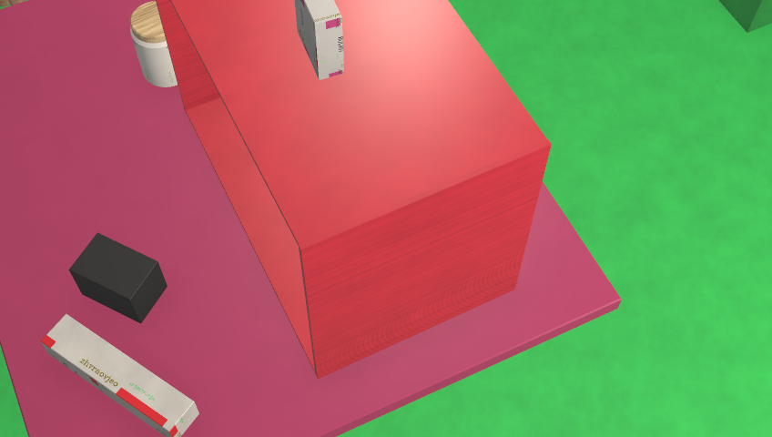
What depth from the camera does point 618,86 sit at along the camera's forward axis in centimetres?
228.5

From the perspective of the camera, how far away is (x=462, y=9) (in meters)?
2.402

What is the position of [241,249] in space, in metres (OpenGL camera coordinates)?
(-0.191, -0.042, -1.340)

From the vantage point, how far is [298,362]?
125.7 centimetres

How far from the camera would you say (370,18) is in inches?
44.34

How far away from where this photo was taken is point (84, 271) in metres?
1.244

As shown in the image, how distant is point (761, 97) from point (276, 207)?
136.4 cm

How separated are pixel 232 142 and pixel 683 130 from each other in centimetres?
118.2

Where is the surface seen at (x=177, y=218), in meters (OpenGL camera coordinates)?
(-0.282, 0.001, -1.365)

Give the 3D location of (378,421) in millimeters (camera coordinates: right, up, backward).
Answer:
(-14, -375, -1867)

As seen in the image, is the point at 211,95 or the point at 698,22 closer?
the point at 211,95

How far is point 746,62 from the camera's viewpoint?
2324 mm

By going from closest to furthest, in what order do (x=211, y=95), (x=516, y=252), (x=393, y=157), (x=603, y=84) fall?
(x=393, y=157) → (x=516, y=252) → (x=211, y=95) → (x=603, y=84)

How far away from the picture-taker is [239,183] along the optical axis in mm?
1387

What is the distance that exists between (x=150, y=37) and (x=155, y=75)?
0.255 feet

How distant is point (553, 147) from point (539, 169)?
1.145 meters

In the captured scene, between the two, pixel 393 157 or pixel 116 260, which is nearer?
pixel 393 157

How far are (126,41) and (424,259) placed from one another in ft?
2.214

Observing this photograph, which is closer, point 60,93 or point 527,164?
point 527,164

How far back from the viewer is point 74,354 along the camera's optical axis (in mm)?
1215

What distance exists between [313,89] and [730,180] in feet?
4.431

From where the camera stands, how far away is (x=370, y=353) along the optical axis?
1.259 metres

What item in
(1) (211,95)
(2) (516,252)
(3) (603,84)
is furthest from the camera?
(3) (603,84)
